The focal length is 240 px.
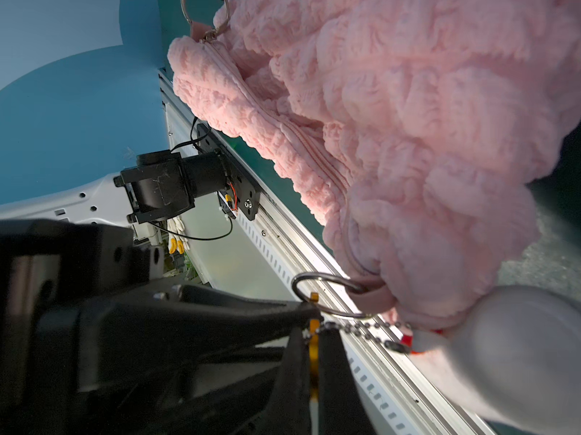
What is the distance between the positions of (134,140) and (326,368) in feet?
2.478

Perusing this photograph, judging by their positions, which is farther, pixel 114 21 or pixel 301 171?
pixel 114 21

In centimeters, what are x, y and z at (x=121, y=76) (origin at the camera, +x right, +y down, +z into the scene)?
(-36.9, -28.9, 54.0)

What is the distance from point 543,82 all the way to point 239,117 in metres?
0.164

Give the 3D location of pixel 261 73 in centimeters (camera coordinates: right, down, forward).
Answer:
(-2.2, -10.3, 18.4)

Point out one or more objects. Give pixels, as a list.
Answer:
- ball chain [362,326]
- decoration [541,357]
- metal ring [329,292]

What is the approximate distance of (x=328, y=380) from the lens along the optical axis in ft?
0.222

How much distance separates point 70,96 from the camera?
1.702 ft

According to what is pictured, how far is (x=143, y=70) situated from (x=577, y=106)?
0.697 metres

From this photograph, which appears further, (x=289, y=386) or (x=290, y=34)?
(x=290, y=34)

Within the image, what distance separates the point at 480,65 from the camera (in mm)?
69

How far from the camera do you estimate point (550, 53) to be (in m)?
0.063

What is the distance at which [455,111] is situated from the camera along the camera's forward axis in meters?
0.073

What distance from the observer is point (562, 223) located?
0.126m

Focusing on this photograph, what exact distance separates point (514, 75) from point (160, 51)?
2.183ft

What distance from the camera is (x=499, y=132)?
0.066m

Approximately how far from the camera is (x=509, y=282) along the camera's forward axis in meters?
0.155

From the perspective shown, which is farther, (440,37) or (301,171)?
(301,171)
